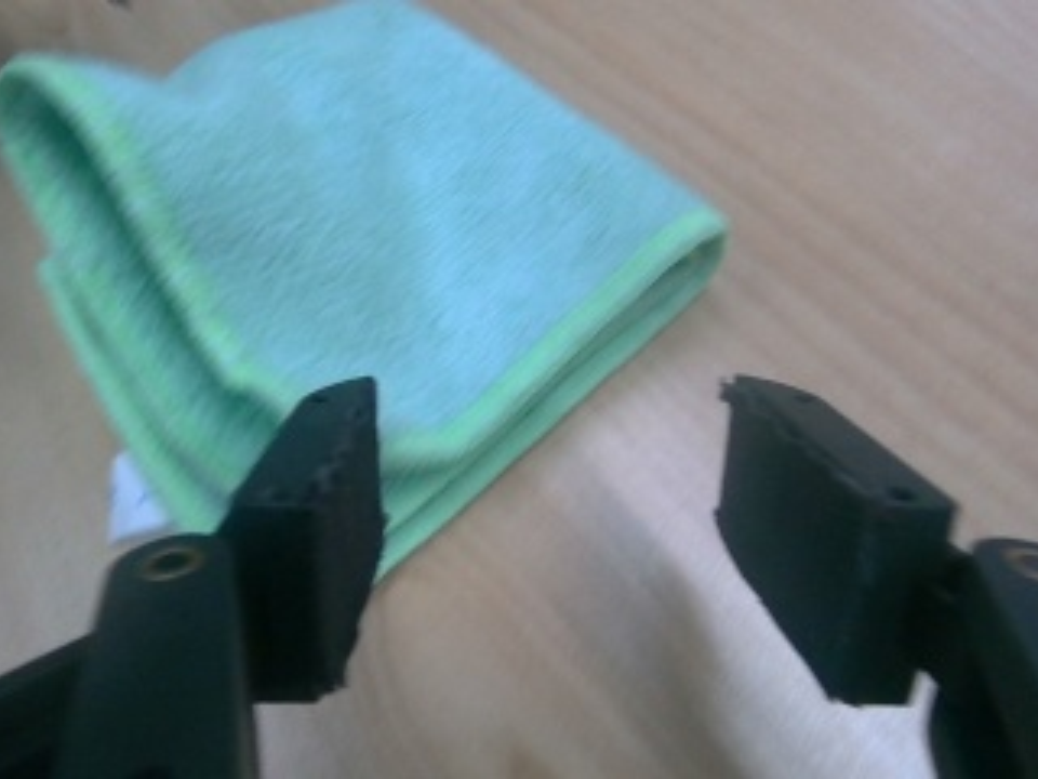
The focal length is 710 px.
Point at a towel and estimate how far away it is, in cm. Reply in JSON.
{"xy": [332, 209], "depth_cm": 16.0}
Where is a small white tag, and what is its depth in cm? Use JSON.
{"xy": [137, 514], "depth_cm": 15.9}
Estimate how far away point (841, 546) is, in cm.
7.4
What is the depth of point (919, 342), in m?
0.152
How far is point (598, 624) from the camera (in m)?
0.134
